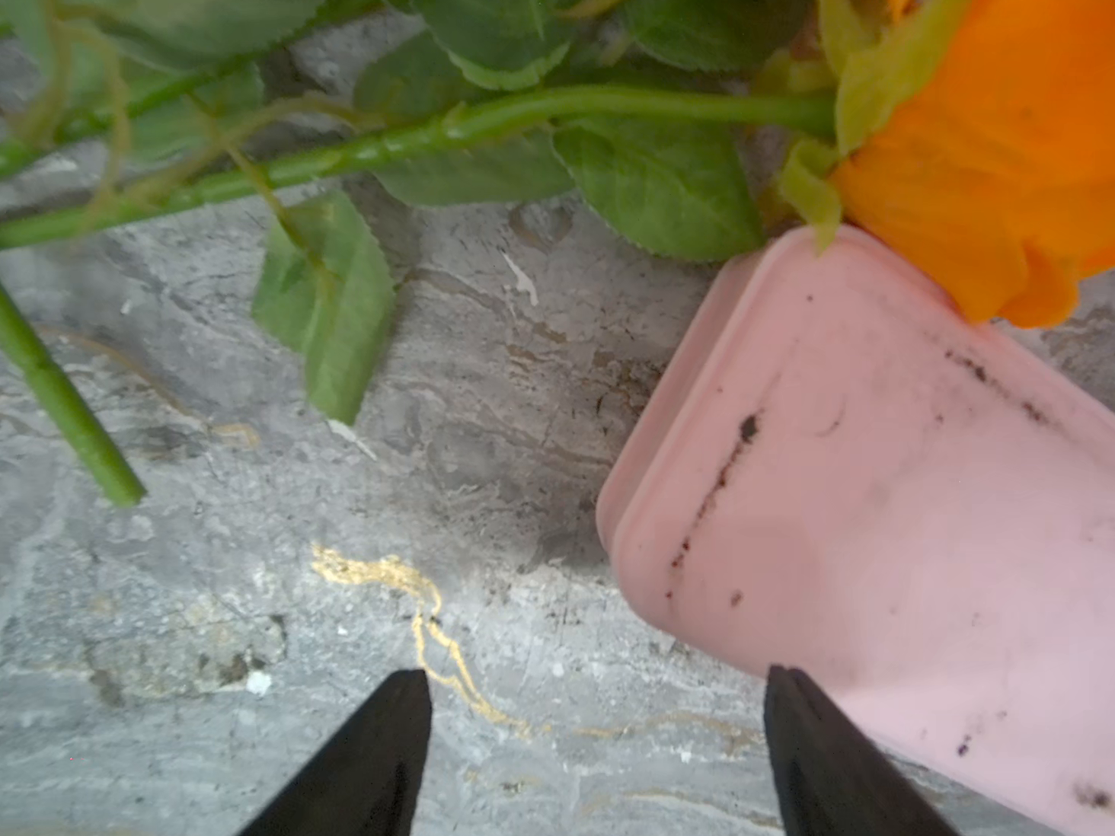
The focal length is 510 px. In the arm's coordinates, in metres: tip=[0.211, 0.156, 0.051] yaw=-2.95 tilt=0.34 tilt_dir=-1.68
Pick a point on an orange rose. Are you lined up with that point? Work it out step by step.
Orange rose: at (1095, 111)
Where the gripper would land: (587, 578)
Error right in the image: about 0.072 m
Error up in the image: about 0.094 m
Image right, in the arm's axes = (cos(yaw), sin(yaw)) = (cos(-2.95), sin(-2.95)) = (-0.982, -0.190)
Image up, in the arm's axes = (-sin(yaw), cos(yaw)) = (0.190, -0.982)
Move = error right * image right + error up * image up = 0.072 * (-0.982, -0.190) + 0.094 * (0.190, -0.982) = (-0.053, -0.106) m
New position = tip + move = (0.211, 0.156) + (-0.053, -0.106) = (0.158, 0.050) m
Distance to move = sqrt((-0.053)^2 + (-0.106)^2) = 0.119 m
Lined up (within 0.02 m)? 0.119 >= 0.02, so no
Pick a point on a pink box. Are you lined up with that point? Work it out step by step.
Pink box: at (882, 511)
Where the gripper would land: (587, 578)
Error right in the image: about 0.062 m
Error up in the image: about 0.026 m
Image right, in the arm's axes = (cos(yaw), sin(yaw)) = (cos(-2.95), sin(-2.95)) = (-0.982, -0.190)
Image up, in the arm's axes = (-sin(yaw), cos(yaw)) = (0.190, -0.982)
Move = error right * image right + error up * image up = 0.062 * (-0.982, -0.190) + 0.026 * (0.190, -0.982) = (-0.056, -0.037) m
New position = tip + move = (0.211, 0.156) + (-0.056, -0.037) = (0.155, 0.119) m
Distance to move = sqrt((-0.056)^2 + (-0.037)^2) = 0.067 m
Lined up (within 0.02 m)? 0.067 >= 0.02, so no
